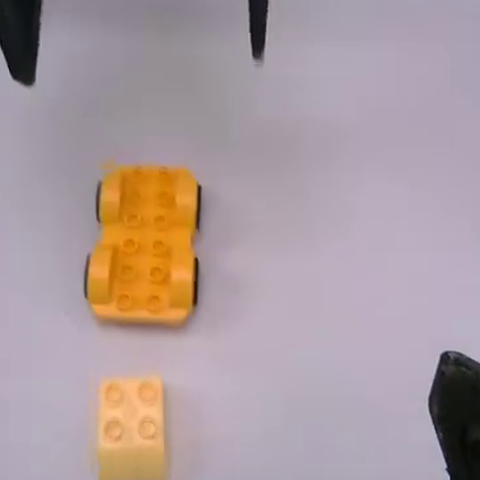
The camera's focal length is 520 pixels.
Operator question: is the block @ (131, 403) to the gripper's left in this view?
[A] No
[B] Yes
[B] Yes
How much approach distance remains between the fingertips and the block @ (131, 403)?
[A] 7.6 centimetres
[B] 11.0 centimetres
[B] 11.0 centimetres
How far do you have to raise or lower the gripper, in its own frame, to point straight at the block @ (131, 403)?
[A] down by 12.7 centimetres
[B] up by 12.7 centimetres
[A] down by 12.7 centimetres
